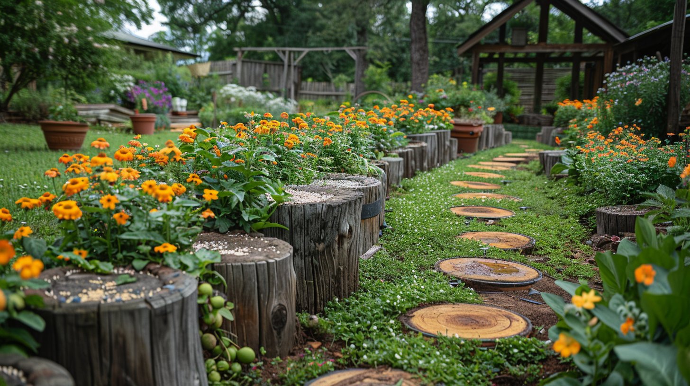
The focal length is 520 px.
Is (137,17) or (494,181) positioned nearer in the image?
(494,181)

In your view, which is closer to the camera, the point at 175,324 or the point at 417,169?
the point at 175,324

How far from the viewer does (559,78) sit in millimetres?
17984

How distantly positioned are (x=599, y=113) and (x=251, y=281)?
7408 millimetres

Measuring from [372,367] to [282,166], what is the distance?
65.9 inches

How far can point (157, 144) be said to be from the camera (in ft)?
29.9

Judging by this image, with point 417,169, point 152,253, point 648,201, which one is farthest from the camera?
point 417,169

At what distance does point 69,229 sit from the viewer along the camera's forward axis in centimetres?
212

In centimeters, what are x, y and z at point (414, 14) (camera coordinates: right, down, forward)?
(191, -492, 1430)

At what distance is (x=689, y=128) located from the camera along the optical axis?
4406 millimetres

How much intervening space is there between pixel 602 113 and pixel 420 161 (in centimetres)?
288

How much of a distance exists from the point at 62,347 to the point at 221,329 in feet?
2.36

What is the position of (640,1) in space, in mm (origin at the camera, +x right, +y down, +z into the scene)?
(10829, -7043, 19047)

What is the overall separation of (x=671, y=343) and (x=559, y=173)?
5481 mm

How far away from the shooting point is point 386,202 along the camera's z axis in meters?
5.54

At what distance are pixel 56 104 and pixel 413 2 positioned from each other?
919 cm

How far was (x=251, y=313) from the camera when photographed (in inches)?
89.7

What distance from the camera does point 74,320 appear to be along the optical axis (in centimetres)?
155

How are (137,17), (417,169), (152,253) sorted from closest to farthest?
1. (152,253)
2. (417,169)
3. (137,17)

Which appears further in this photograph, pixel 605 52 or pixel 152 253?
pixel 605 52

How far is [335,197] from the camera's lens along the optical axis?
10.2 ft

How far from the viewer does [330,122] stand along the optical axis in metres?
4.50

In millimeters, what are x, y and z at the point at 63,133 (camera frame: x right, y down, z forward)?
(-4405, -930, 8125)
